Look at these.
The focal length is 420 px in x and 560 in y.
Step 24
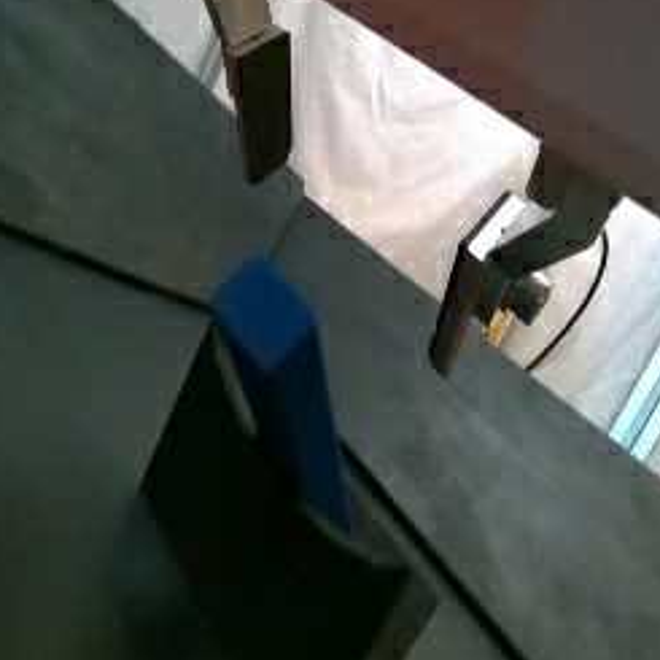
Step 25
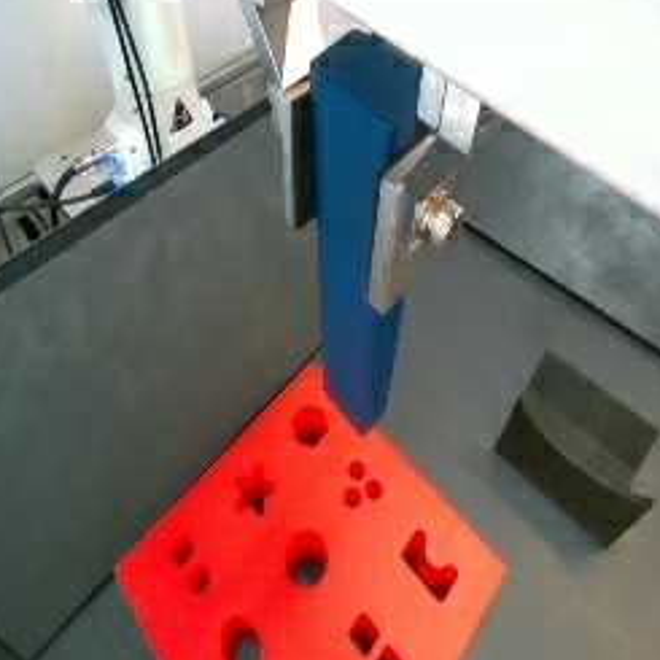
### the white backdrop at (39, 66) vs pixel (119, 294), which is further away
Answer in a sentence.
Of the white backdrop at (39, 66) and pixel (119, 294), the one with the larger depth is the white backdrop at (39, 66).

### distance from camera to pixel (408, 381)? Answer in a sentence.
Measured from the camera, pixel (408, 381) is 50 cm away.

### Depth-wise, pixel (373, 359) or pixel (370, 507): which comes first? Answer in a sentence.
From the camera's viewpoint, the closer of pixel (373, 359) and pixel (370, 507) is pixel (373, 359).

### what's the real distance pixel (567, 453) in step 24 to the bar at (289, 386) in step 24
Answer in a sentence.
The real-world distance between pixel (567, 453) in step 24 and the bar at (289, 386) in step 24 is approximately 37 cm.

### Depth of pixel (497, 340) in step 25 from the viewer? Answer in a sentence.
Measured from the camera, pixel (497, 340) in step 25 is 53 cm away.

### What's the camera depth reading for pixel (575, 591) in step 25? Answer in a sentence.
Pixel (575, 591) in step 25 has a depth from the camera of 39 cm.

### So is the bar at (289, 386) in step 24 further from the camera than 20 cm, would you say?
no

